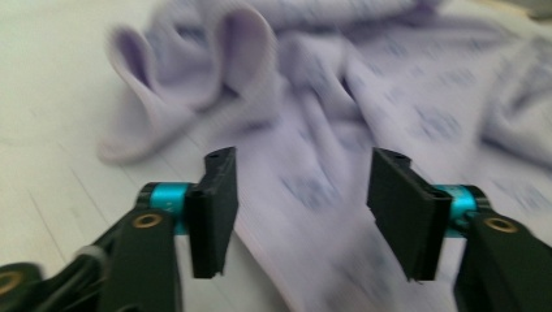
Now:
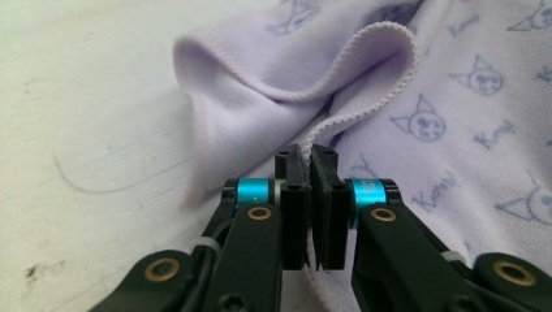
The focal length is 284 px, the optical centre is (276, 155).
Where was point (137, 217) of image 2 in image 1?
[56, 153]
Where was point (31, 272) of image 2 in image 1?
out of view
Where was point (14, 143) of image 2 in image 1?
out of view
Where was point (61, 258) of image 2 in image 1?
out of view
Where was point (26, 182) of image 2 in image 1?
out of view
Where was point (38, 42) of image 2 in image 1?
out of view
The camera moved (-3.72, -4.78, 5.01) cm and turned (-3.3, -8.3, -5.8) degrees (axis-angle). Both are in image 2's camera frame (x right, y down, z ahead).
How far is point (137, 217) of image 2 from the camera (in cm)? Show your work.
In image 1: (56, 153)
Lens distortion: small
Corrected for the turn = (56, 153) rotated by (3.3, 8.3, 5.8) degrees = (117, 119)
Parallax in y = 119 - 217 = -98 px
Pixels from centre = 119 - 155 = -36 px
Depth = (focal length * move down - pixels from centre * move ahead) / parallax = (284 * (-4.78) - (-36) * 5.01) / (-98) = (-1357.52 - (-180.36)) / (-98) = -1177.16 / (-98) = 12.0 cm
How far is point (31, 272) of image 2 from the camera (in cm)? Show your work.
In image 1: out of view, so can't triangulate
Depth: about 10.4 cm
